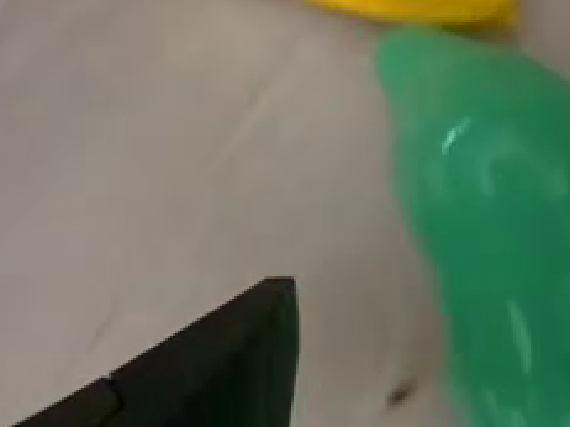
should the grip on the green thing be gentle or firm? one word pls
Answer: Gentle
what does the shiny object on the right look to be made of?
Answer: Glossy plastic or rubber, by the look
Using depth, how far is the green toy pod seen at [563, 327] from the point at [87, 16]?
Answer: 87 millimeters
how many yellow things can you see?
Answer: There is one, partly cut off at the top edge.
